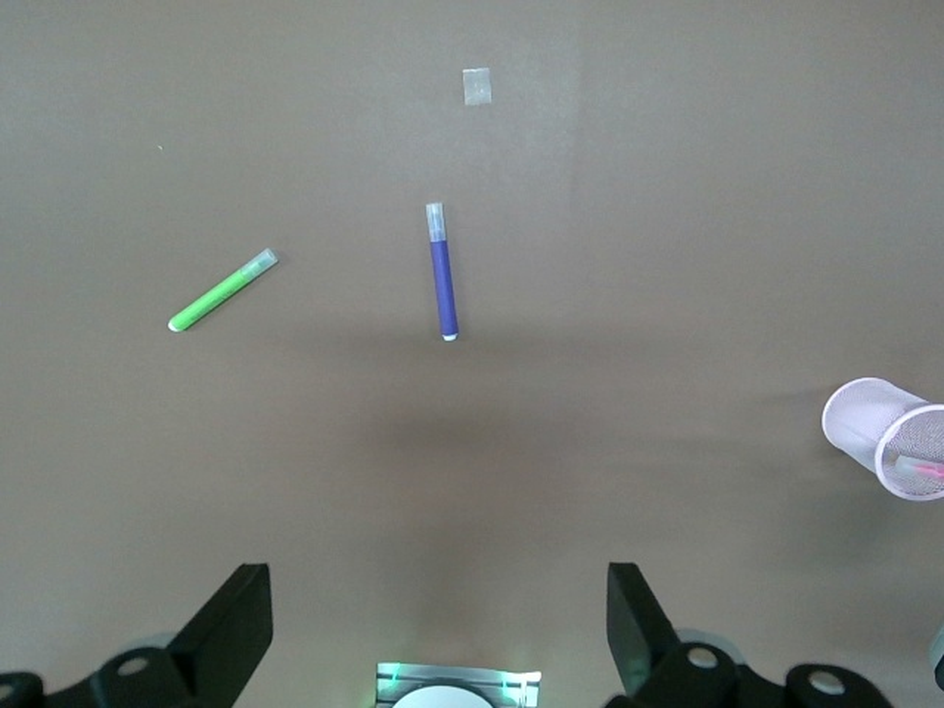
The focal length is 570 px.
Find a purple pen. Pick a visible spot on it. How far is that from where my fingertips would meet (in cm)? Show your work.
Where the fingertips would meet: at (440, 576), depth ≈ 16.4 cm
Purple pen: at (434, 210), depth ≈ 53.3 cm
Ahead = object depth − fingertip depth = 53.3 − 16.4 = 36.9 cm
Right of the fingertips ≈ -2.9 cm
Down from the fingertips ≈ -20.2 cm
Distance = √(ahead² + right² + down²) = √(36.9² + (-2.9)² + (-20.2)²) = 42.2 cm
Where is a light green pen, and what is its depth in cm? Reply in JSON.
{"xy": [267, 258], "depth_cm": 54.9}
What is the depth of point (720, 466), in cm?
59.4
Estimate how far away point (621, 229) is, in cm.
53.2
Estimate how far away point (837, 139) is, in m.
0.502
